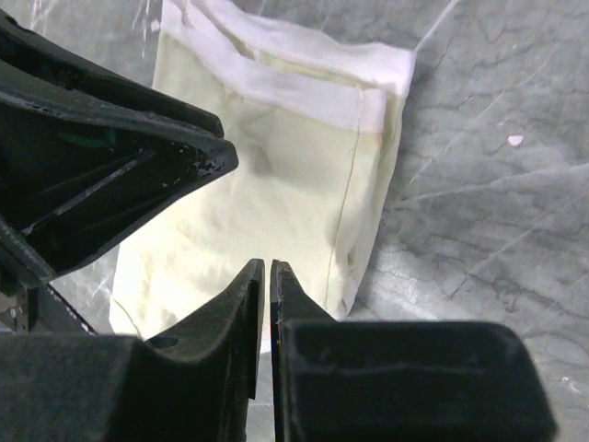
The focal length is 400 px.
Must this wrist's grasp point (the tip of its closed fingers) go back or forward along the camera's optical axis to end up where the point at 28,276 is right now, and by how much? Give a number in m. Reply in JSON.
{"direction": "back", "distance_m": 0.021}

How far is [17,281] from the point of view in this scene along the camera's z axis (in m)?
0.13

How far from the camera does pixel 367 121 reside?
16.1cm

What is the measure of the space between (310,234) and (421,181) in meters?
0.06

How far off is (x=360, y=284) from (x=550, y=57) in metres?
0.11

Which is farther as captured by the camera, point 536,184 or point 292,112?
point 292,112

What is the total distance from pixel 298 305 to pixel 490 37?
0.368ft

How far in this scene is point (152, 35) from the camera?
0.23 m

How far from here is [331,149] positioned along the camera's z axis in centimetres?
17.3

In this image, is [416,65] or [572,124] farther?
[416,65]

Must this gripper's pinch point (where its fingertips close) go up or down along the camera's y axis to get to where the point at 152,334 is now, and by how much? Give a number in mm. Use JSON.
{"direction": "down", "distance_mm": 60}

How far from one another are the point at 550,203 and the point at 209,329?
0.12 meters

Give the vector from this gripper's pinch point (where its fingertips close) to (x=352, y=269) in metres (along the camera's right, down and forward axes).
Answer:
(0.035, 0.003, 0.028)

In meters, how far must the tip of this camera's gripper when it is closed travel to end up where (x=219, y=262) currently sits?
0.09

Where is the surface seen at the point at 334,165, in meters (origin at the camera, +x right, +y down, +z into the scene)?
(0.017, -0.024, 0.173)

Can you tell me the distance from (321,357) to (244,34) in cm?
19.0

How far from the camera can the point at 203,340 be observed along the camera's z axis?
0.250 ft

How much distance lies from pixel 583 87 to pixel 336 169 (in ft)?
0.29

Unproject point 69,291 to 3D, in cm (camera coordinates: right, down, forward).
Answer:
(-20.8, 6.5, 36.1)

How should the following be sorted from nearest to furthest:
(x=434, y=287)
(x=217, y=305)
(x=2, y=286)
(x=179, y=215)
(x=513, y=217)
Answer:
(x=217, y=305)
(x=2, y=286)
(x=513, y=217)
(x=434, y=287)
(x=179, y=215)

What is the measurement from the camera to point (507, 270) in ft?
0.48

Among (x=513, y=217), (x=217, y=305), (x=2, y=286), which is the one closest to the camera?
(x=217, y=305)

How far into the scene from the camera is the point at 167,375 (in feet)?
0.14

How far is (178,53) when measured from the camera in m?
0.22

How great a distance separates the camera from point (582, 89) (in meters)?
0.12

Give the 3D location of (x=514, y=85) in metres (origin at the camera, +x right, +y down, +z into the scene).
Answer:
(0.074, -0.046, 0.135)

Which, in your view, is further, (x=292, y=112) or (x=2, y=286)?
(x=292, y=112)
